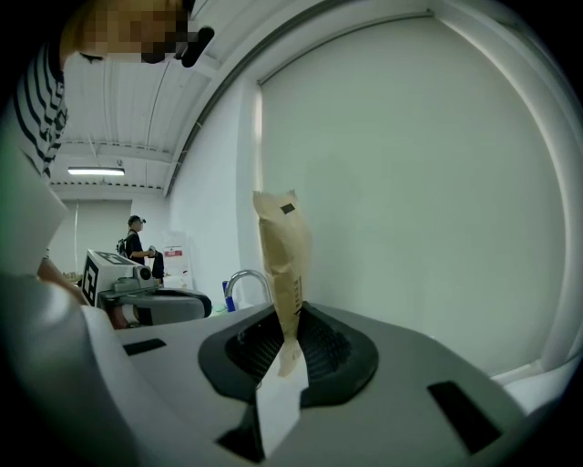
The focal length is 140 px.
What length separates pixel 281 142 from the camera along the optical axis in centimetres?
70.6

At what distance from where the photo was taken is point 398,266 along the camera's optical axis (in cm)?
40.0

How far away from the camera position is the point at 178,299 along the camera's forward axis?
10.4cm

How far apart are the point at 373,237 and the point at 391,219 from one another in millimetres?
91

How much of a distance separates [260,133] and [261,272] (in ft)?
3.009

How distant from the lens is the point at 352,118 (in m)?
0.464

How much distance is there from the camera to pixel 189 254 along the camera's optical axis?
1265mm

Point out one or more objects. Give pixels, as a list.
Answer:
- tan packet (281, 245)

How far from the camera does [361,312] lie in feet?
1.542

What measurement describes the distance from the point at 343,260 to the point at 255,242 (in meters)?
0.472

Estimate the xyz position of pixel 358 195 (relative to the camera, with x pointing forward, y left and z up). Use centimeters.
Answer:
(47.9, -24.7, 14.5)

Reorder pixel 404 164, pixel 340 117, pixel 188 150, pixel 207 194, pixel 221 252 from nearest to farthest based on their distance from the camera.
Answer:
pixel 404 164, pixel 340 117, pixel 221 252, pixel 207 194, pixel 188 150

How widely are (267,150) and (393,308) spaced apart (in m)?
1.027

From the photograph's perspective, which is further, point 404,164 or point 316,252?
point 316,252

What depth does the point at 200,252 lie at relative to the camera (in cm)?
104.0

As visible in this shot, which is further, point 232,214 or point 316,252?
point 232,214

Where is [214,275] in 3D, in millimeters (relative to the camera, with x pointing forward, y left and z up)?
(870, 549, -287)

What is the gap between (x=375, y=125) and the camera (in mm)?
415
